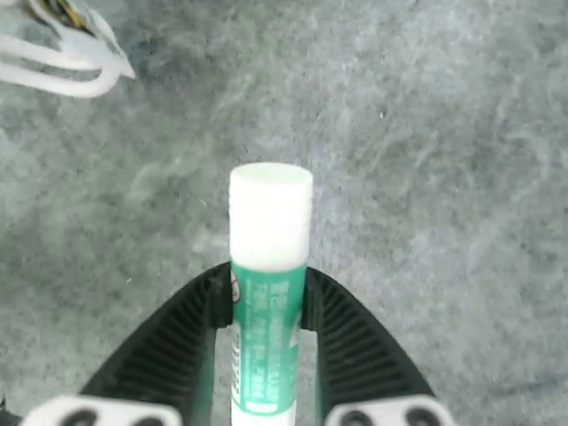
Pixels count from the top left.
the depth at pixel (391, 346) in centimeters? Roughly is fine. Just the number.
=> 10
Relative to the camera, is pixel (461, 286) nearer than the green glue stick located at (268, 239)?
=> no
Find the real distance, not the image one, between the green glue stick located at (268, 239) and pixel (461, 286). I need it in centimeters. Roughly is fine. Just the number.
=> 14
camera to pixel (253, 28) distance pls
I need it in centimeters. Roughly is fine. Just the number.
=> 17
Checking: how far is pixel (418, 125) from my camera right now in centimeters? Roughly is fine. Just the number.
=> 18
